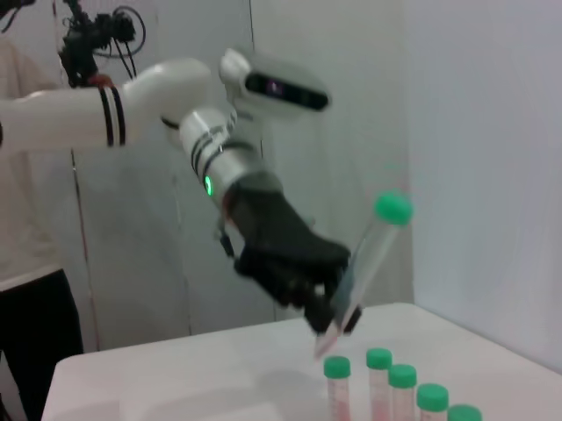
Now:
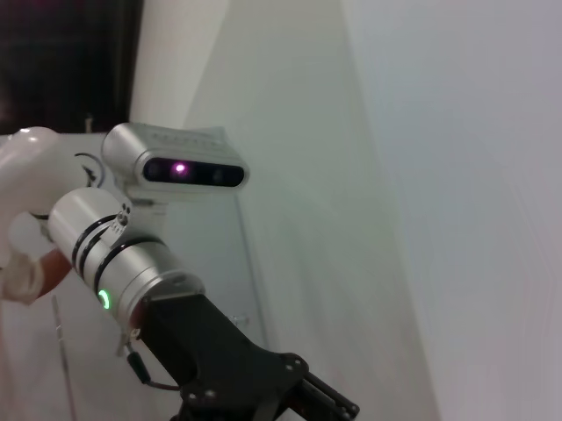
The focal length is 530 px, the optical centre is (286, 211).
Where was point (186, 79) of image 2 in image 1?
out of view
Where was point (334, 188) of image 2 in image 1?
[354, 52]
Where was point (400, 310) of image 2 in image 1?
[396, 177]
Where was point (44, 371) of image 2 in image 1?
[60, 189]
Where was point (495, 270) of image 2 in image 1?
[488, 152]
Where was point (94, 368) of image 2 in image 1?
[106, 193]
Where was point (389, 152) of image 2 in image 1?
[416, 27]
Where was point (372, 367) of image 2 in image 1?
[361, 223]
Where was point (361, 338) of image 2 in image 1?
[356, 198]
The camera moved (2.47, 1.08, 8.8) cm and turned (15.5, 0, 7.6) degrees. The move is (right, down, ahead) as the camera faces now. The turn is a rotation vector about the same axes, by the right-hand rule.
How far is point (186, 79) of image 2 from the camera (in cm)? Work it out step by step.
Same point in image 1: out of view, so can't triangulate
Depth ~ 260.7 cm
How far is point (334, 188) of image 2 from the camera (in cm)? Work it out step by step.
Same point in image 1: (354, 52)
Lens distortion: small
Without the rotation = (354, 52) rotated by (-15.5, 0, -7.6) degrees = (340, 192)
Disparity in x = 340 - 334 = 6 px, too small to triangulate
Depth ~ 136.4 cm
